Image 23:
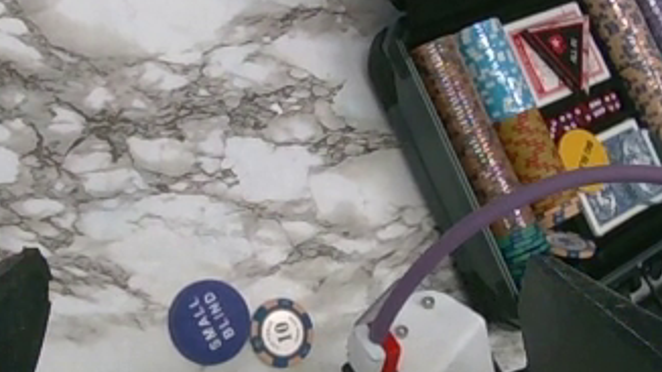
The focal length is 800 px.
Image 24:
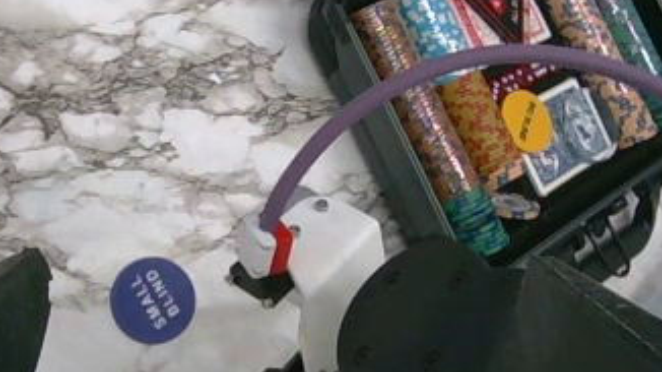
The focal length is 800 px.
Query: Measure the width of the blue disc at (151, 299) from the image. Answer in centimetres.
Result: 4.7 cm
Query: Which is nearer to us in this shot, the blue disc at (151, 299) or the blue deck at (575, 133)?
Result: the blue disc
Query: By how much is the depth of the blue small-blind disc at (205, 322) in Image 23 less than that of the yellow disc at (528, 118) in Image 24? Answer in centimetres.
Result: 13.1 cm
